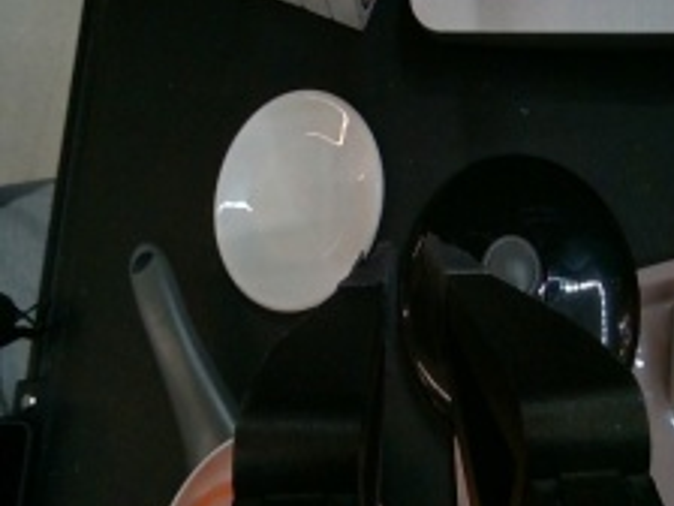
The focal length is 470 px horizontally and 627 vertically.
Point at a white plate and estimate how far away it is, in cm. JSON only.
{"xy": [302, 188], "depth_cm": 27.6}
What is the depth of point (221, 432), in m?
0.229
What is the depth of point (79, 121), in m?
0.322
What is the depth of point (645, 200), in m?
0.246
